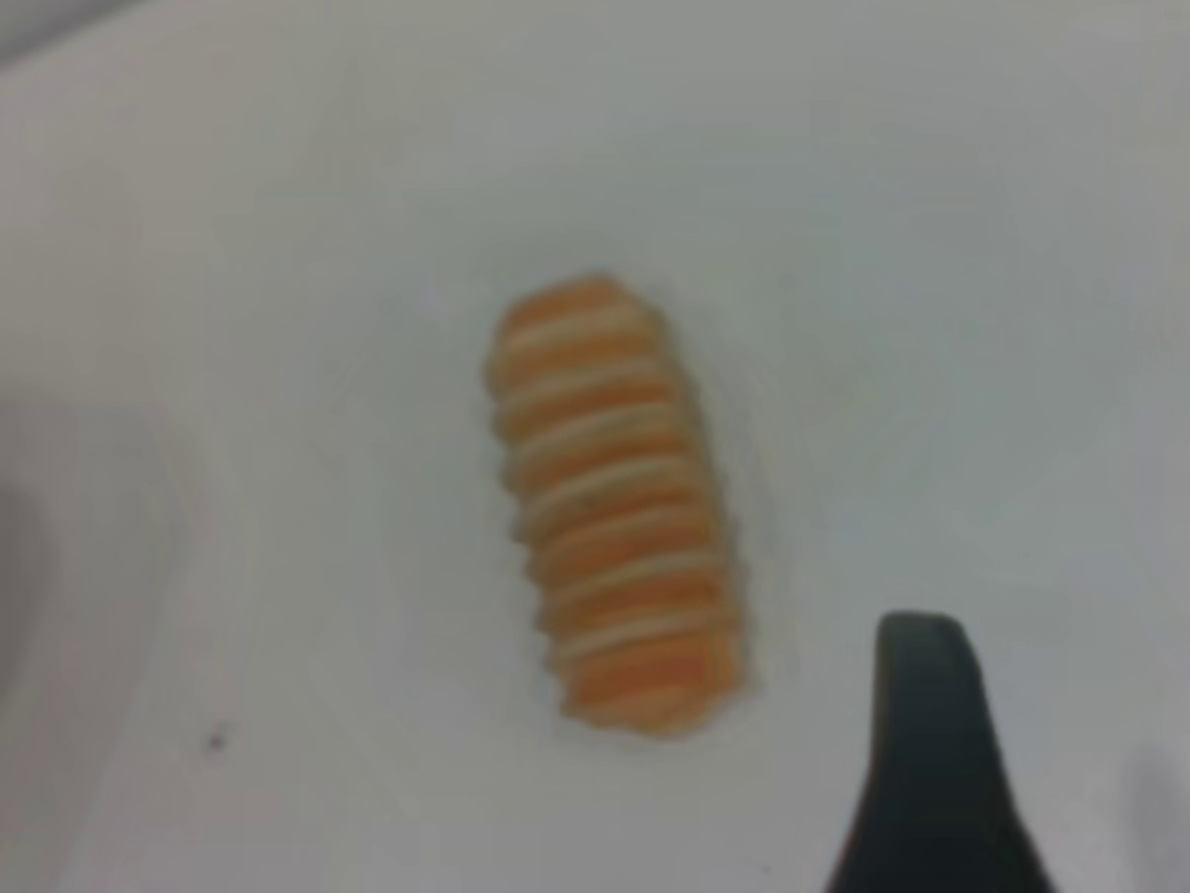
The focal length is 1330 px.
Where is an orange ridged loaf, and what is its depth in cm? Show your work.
Pixel: (609, 476)
Opposite edges: (555, 287), (677, 730)
Apparent size = √((677 − 555)² + (730 − 287)²) = 459 px
Real size ≈ 14.5 cm
Distance from the camera = focal length × real size ÷ apparent size = 1330 × 14.5 ÷ 459 = 42.0 cm
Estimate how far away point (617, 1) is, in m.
0.51
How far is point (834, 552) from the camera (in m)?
0.40
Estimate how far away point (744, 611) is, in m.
0.41
